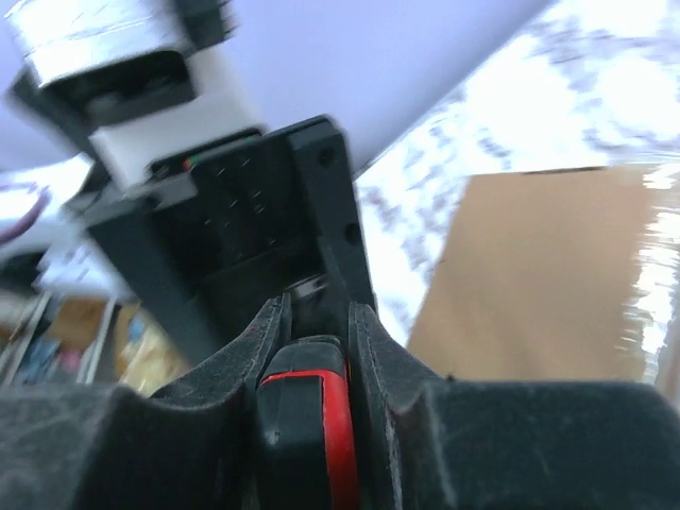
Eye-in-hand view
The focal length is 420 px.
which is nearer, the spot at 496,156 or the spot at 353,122 the spot at 496,156
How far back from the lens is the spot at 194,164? about 0.150 m
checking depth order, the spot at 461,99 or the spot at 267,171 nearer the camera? the spot at 267,171
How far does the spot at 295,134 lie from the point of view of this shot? about 0.159 m
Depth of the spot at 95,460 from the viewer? about 0.036 m
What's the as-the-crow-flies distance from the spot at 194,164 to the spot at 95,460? about 0.129 m
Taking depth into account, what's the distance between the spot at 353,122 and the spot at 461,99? about 0.171 m
